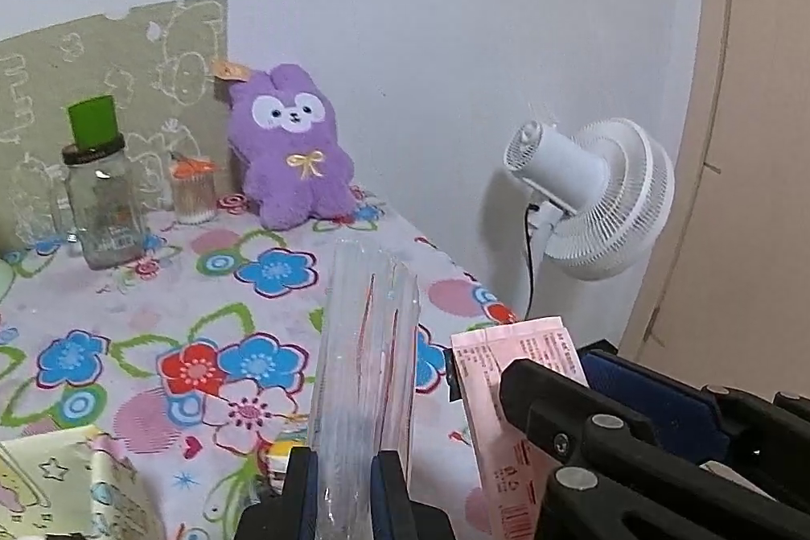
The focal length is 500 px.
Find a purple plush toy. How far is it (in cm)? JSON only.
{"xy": [293, 146], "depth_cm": 54.4}
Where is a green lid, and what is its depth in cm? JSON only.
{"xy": [93, 124], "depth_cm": 42.9}
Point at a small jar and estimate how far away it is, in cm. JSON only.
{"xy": [193, 187], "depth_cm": 56.3}
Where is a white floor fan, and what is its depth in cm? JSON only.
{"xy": [591, 199], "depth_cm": 68.4}
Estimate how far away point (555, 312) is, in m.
1.17
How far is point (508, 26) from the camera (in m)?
0.67
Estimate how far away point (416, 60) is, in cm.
65.7
